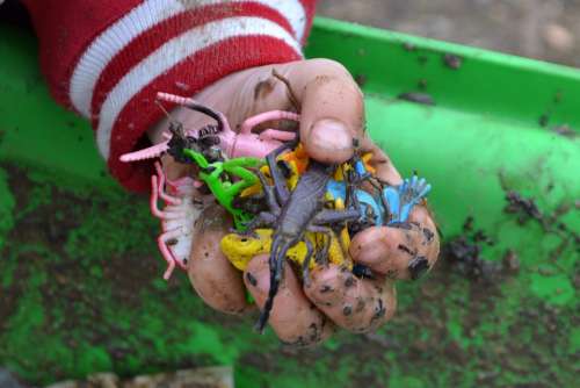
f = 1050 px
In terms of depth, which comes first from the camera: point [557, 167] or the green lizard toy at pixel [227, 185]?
the green lizard toy at pixel [227, 185]
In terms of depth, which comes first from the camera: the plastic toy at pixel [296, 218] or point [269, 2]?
the plastic toy at pixel [296, 218]
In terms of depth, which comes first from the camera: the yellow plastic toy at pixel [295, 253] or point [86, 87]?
the yellow plastic toy at pixel [295, 253]
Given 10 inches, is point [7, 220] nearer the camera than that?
no
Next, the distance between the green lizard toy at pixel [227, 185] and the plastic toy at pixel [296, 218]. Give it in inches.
1 inch
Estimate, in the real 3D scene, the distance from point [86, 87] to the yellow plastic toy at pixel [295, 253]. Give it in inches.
4 inches
